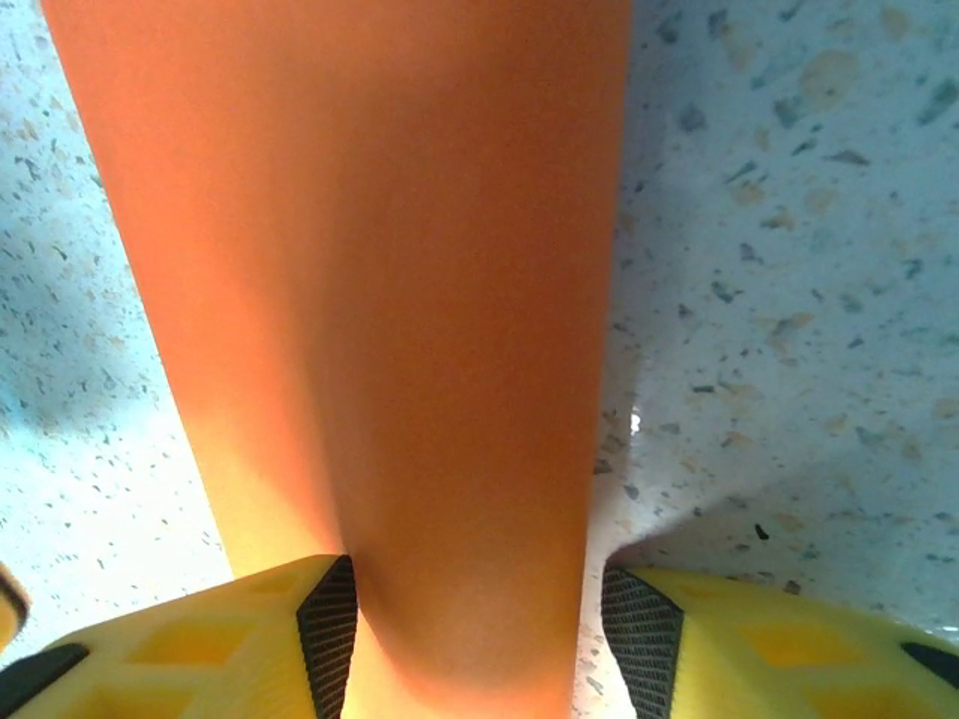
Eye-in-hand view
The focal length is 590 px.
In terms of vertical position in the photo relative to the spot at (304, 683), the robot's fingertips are further up.
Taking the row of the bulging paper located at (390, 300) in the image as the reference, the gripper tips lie below it.
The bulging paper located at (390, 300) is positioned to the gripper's left.
